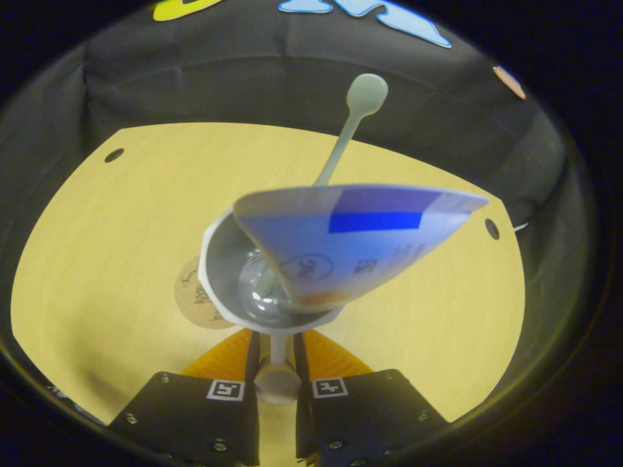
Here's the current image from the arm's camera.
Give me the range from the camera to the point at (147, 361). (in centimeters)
12cm
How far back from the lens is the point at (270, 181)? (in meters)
0.27m
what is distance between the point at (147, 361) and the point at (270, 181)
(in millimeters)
299mm
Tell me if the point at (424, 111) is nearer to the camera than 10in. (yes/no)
no
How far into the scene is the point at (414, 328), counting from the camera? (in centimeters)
20cm
